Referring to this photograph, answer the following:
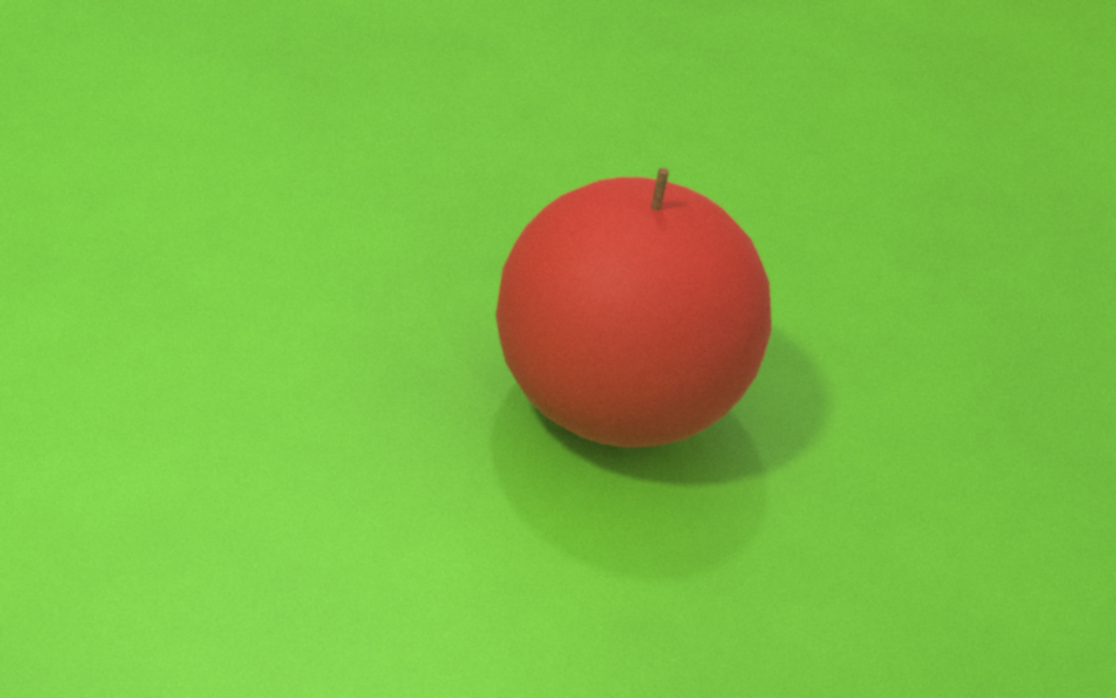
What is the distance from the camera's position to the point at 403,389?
43.4cm

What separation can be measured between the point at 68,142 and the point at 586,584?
0.211 meters

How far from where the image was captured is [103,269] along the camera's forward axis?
0.454 metres

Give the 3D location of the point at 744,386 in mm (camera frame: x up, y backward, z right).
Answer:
(-9, -410, 44)

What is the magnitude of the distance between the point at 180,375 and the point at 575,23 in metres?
0.226

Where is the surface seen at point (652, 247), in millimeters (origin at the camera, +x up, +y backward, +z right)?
(23, -393, 21)

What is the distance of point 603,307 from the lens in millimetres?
389

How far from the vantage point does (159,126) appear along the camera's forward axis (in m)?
0.509

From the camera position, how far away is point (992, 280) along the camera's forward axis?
0.508 m

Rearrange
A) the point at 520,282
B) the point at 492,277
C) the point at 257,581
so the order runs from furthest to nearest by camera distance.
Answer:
the point at 492,277 > the point at 520,282 > the point at 257,581

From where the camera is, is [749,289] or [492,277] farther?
[492,277]

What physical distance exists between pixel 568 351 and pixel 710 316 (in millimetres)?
33

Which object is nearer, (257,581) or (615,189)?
(257,581)

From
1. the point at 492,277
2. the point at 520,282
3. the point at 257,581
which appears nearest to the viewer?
the point at 257,581

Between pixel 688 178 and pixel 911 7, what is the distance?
16.1cm

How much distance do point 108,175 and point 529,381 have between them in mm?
153

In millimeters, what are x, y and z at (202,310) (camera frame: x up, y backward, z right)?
(10, -447, -91)

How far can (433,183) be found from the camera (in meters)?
0.506

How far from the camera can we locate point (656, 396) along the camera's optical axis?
0.395m

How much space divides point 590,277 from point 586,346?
0.016 meters

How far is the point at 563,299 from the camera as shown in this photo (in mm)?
393

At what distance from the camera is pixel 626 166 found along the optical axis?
1.733 feet

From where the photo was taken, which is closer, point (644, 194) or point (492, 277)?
point (644, 194)
